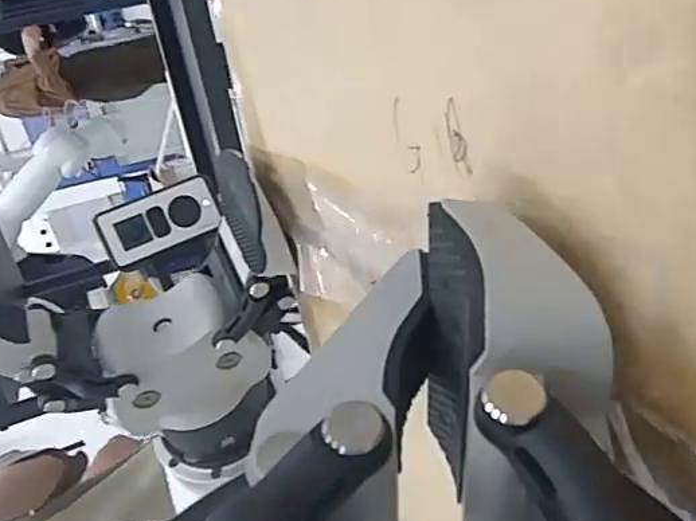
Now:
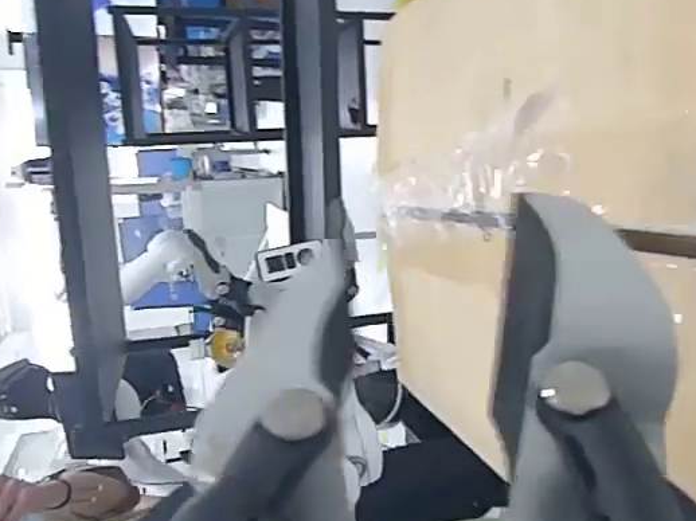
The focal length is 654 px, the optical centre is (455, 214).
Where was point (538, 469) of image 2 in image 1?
on the gripper
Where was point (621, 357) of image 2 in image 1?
moved
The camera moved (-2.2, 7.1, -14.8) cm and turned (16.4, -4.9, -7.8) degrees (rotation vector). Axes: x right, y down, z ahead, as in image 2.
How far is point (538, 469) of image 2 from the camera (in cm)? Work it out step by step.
Match in image 1: it moves with the camera, so can't triangulate
Depth ≈ 8.2 cm
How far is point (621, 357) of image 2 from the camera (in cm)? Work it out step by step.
Match in image 1: it moved, so can't triangulate
Depth ≈ 8.9 cm
